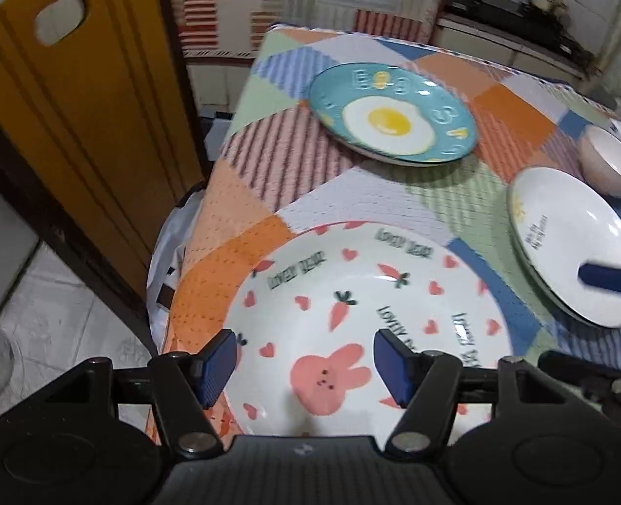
What's the length of the vector from pixel x=25, y=74 to pixel x=237, y=112 in centimetres? Just the number.
25.7
Let me know the depth of pixel x=299, y=67. In centimetres, please. Just the number.
47.3
Tell me the distance between the camera and pixel x=366, y=387. In centimetres, please. Just the number.
23.4
Tell me if pixel x=150, y=231 is nearer to the camera than 30 cm. (yes/no)
No
Measured from the camera, is pixel x=237, y=112 farther than pixel x=537, y=336? (yes/no)
Yes
